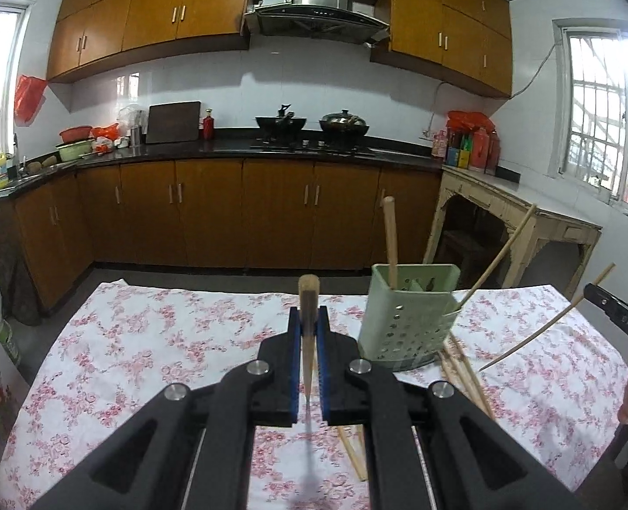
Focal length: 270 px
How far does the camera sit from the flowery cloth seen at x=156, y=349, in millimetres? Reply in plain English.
The depth of the flowery cloth seen at x=156, y=349 is 329 mm.

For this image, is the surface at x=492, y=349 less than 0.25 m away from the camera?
No.

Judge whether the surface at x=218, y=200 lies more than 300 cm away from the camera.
No.

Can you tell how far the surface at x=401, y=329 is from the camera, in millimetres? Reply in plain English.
The range from the camera to the surface at x=401, y=329 is 313 mm.

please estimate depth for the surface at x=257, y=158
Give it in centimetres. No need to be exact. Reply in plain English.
The distance between the lens and the surface at x=257, y=158 is 132 cm.

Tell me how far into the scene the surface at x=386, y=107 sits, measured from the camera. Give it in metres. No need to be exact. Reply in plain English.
The surface at x=386, y=107 lies at roughly 1.77 m from the camera.

